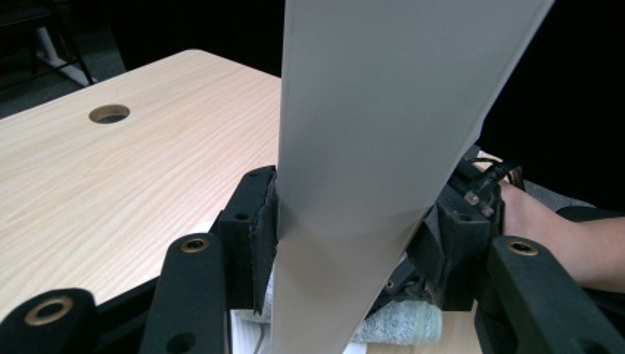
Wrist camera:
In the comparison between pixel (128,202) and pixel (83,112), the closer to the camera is pixel (128,202).
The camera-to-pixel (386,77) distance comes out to six centimetres.
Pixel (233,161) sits thirty-nine centimetres from the camera.
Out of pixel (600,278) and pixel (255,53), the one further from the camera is pixel (255,53).
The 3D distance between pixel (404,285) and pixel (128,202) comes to twenty-eight centimetres.
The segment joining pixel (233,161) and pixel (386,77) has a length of thirty-five centimetres.
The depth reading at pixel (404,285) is twenty centimetres.
